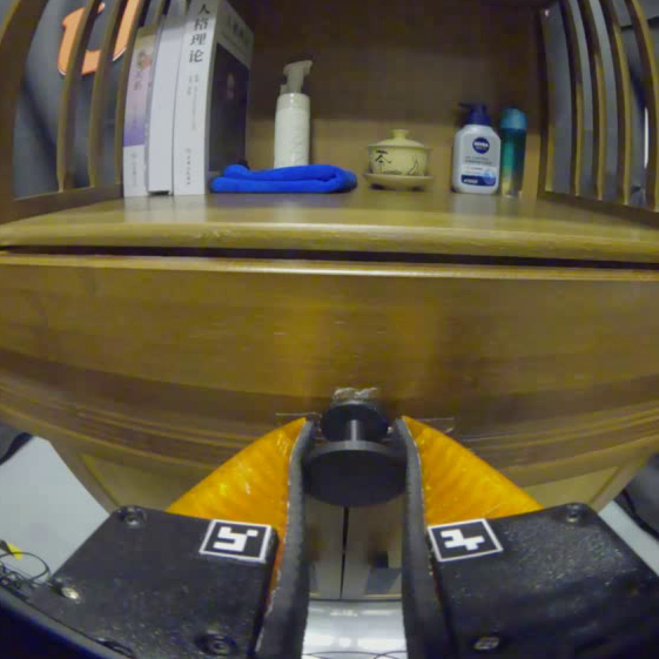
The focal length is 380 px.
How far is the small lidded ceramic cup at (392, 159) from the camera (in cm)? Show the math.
Physical size ~ 6.9 cm
Opposite edges: (369, 159), (428, 159)
Size in the image = 428 - 369 = 59 px
Distance = focal length * physical size / size in the image = 380 * 6.9 / 59 = 44.4 cm
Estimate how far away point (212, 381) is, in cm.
13.9
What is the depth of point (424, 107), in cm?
46.2
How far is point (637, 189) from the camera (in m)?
0.282
